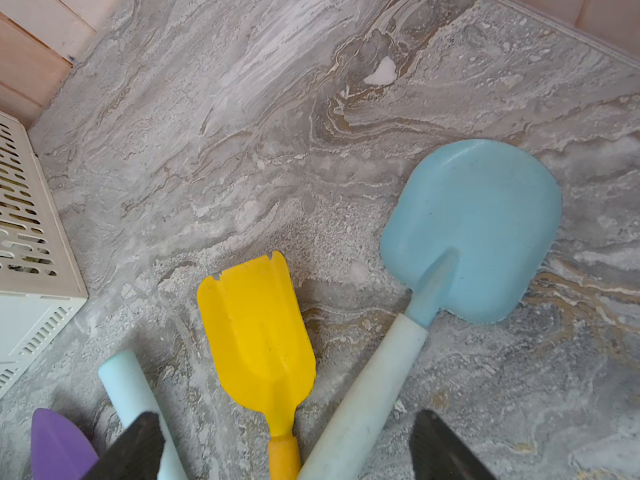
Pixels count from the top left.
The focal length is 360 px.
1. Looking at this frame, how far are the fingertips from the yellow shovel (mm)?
143
